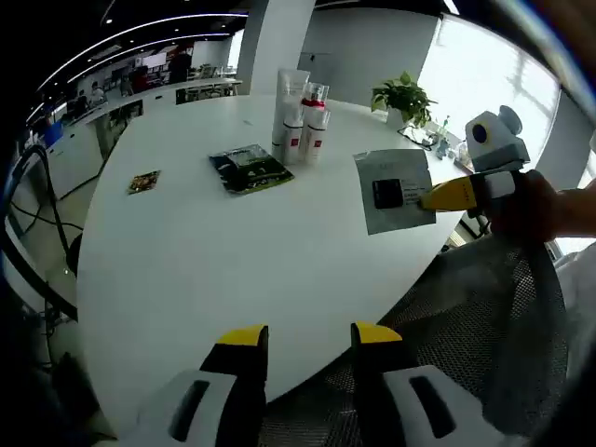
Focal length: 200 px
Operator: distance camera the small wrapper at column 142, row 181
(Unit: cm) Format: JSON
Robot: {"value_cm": 26.1}
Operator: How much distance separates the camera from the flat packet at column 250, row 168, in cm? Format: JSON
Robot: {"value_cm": 32.6}
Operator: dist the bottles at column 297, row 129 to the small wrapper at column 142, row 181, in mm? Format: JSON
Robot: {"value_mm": 304}
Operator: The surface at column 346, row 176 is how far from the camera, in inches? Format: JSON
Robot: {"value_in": 14.7}
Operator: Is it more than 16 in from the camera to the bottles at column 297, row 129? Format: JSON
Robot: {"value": false}
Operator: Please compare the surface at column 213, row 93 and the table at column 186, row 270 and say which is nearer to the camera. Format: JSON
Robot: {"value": "table at column 186, row 270"}
